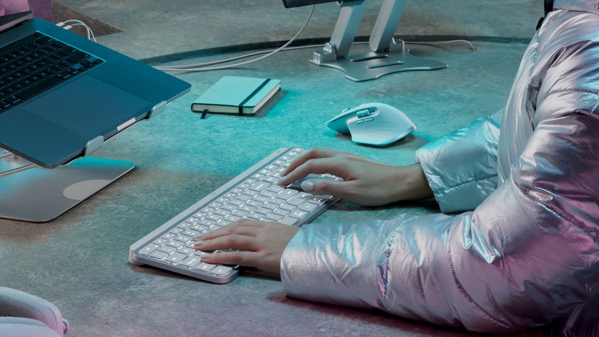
**Question:** The keyboard key at (39, 87) or the teal notebook at (236, 95), which one's closer?
**Answer:** the keyboard key

**Question:** Sanity check: how long is the white ergonomic mouse at (372, 124) really?
**Answer:** 13 cm

**Question:** How long is the teal notebook at (236, 95) in actual size?
**Answer:** 14 cm

